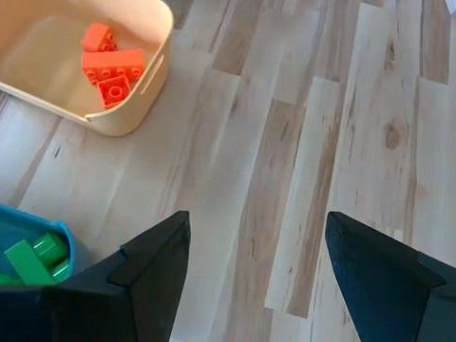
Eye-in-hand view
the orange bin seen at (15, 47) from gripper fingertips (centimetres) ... 40.3
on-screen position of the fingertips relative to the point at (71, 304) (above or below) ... above
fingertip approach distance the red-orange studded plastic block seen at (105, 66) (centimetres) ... 25.7
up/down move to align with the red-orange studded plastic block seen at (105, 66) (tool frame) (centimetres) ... up 5.2
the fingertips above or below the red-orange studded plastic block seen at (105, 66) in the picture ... below
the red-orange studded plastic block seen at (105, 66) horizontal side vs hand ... left
